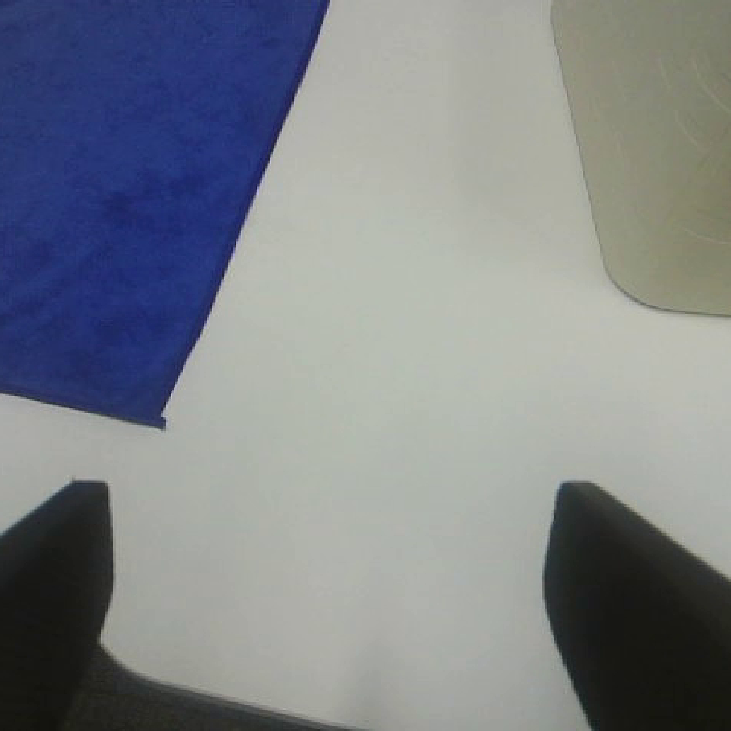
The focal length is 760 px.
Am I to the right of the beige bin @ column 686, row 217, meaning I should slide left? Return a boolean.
False
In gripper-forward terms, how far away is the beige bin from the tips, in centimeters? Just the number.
24.2
